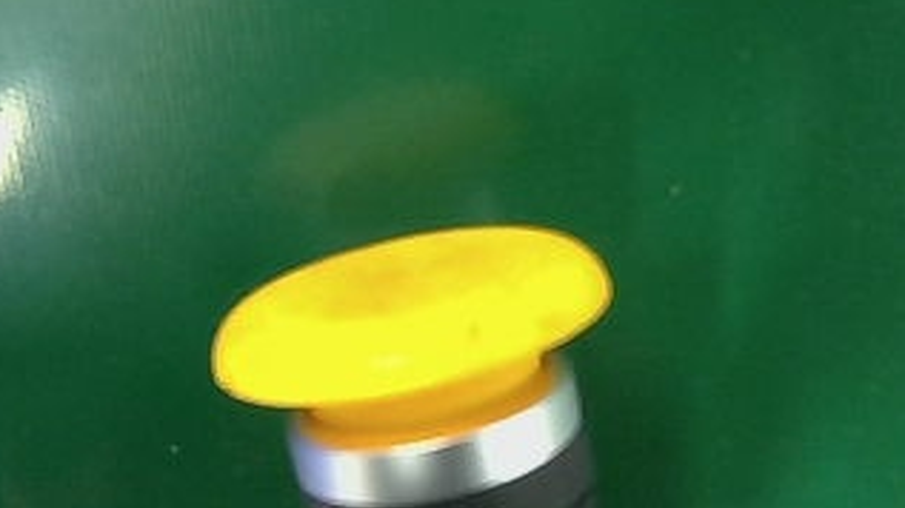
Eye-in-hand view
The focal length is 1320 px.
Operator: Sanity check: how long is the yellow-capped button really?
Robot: About 4.4 cm
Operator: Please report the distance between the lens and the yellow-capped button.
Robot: About 13.3 cm
